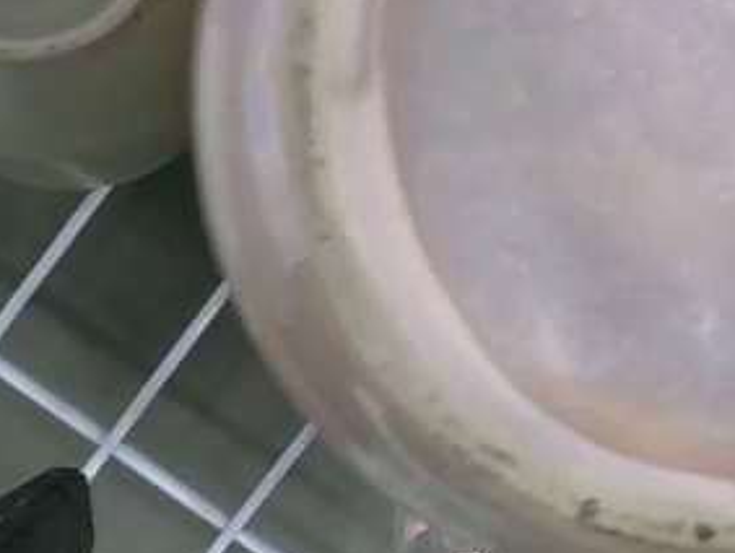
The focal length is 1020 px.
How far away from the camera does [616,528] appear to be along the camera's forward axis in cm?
8.1

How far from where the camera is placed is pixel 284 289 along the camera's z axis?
8.0 centimetres

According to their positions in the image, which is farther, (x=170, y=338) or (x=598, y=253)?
(x=170, y=338)

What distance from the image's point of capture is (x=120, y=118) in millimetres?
144

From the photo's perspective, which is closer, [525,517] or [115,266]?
[525,517]

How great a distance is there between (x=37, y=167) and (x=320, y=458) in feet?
0.312

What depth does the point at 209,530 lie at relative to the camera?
216 mm

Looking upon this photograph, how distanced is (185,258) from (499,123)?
0.460 feet

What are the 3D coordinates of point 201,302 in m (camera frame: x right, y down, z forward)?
(-0.035, 0.006, 0.212)

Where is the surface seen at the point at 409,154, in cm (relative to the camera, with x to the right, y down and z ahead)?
(0.3, -0.9, 7.8)

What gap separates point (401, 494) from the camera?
0.086 meters

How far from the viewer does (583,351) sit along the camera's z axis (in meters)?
0.081

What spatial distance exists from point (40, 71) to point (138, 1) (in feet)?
0.052

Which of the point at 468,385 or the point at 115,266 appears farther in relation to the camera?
the point at 115,266

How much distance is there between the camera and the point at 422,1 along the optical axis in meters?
0.077

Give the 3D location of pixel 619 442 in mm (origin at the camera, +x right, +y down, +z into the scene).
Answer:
(20, 13, 81)

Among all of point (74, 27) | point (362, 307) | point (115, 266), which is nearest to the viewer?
point (362, 307)

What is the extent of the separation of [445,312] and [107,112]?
0.079 m

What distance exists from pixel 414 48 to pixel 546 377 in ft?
0.090

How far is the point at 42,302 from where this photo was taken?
206 millimetres

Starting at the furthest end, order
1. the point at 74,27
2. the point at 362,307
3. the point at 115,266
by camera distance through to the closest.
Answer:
the point at 115,266
the point at 74,27
the point at 362,307

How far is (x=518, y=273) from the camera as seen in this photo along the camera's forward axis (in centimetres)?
8.0
